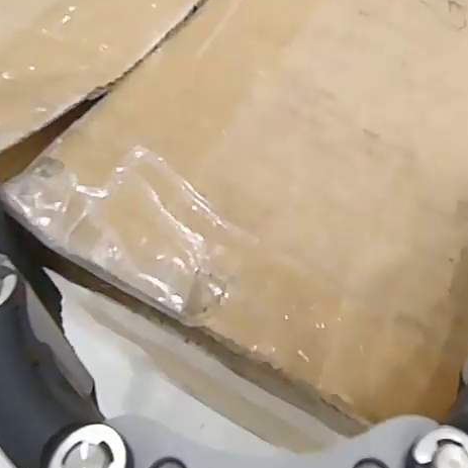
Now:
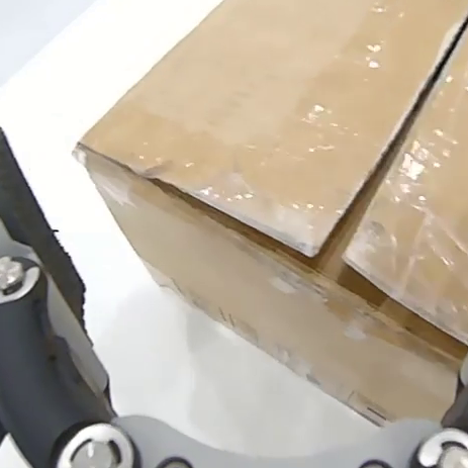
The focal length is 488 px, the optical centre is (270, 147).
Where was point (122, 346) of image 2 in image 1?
out of view
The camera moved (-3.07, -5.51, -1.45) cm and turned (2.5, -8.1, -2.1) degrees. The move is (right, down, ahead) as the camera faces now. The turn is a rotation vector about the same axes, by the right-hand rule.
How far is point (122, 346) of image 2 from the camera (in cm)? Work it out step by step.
Match in image 1: out of view, so can't triangulate
Estimated depth ~ 31.2 cm
